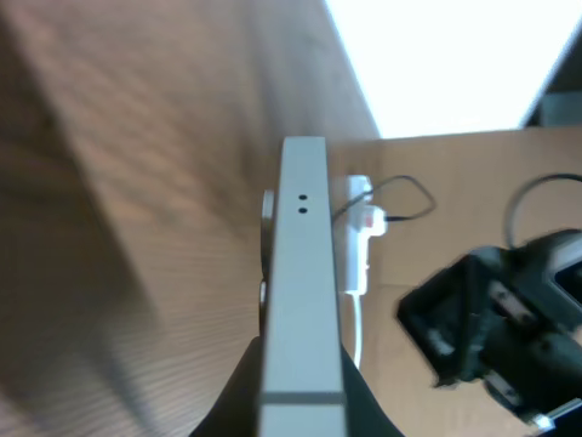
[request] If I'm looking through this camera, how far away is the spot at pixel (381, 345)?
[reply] 103.5 cm
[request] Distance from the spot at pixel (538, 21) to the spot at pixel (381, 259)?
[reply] 66.1 cm
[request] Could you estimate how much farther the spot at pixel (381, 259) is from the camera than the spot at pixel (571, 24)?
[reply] 49.8 cm
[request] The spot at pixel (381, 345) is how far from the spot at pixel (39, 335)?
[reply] 98.5 cm
